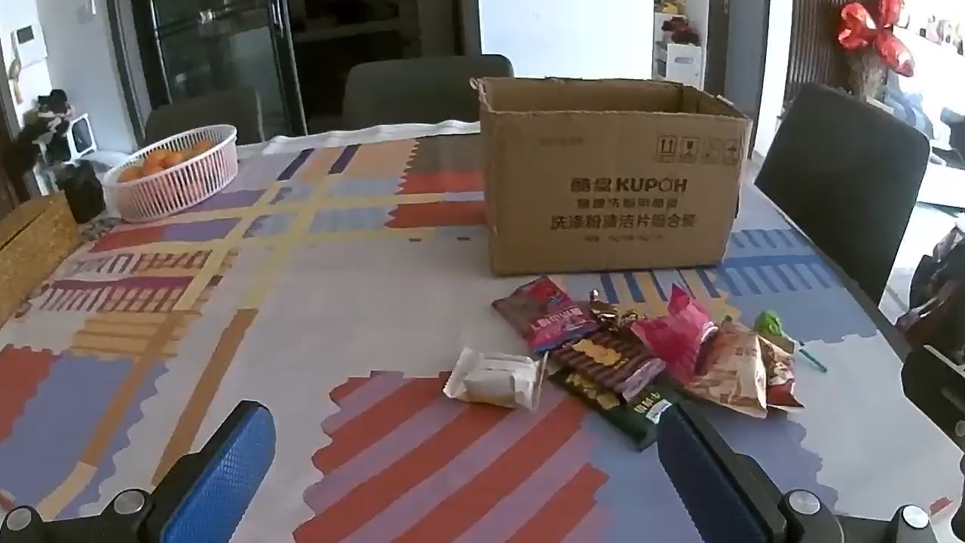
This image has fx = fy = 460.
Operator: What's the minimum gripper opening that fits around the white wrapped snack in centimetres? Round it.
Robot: Close to 3 cm.
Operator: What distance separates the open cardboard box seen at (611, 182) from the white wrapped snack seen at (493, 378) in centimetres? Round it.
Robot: Roughly 19 cm in a straight line.
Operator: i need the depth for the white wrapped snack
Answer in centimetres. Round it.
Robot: Its depth is about 29 cm.
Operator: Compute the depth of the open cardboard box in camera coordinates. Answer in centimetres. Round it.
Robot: Roughly 36 cm from the viewpoint.
